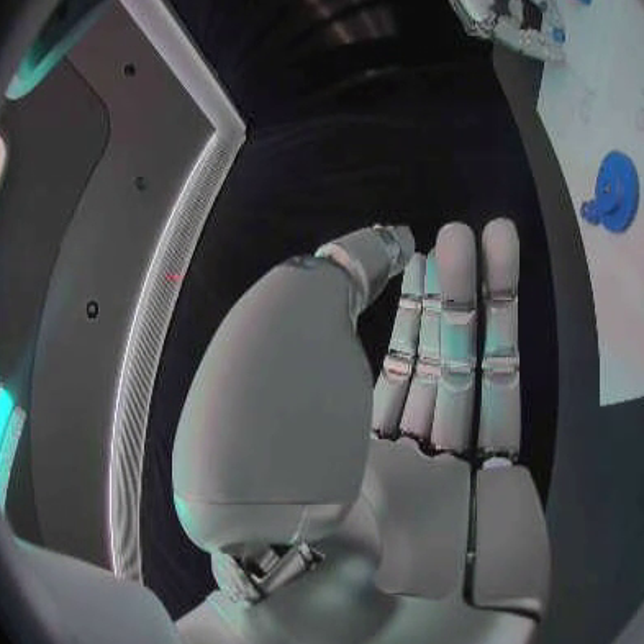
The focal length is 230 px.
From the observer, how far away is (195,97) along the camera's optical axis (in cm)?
118.1

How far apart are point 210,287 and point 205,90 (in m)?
1.284

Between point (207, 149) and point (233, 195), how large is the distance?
1.522 feet

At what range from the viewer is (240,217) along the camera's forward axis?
1.134 meters

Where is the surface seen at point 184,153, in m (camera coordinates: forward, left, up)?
(1.225, 0.995, 0.913)

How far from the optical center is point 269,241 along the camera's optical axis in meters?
0.943

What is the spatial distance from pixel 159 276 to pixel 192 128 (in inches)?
34.11

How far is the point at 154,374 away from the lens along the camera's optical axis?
1234 mm

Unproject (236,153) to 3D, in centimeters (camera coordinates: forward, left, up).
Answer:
(145.7, 68.4, 101.9)

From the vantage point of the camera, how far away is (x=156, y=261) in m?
1.208

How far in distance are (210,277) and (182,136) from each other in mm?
922

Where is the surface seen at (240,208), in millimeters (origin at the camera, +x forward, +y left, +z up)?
(1160, 477, 505)

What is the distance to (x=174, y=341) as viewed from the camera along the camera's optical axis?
118.4cm

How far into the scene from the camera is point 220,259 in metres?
1.116

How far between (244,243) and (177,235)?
652 millimetres

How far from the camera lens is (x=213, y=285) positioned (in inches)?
42.77

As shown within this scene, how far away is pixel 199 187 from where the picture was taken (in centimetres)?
132.8

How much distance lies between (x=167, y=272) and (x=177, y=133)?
0.785m
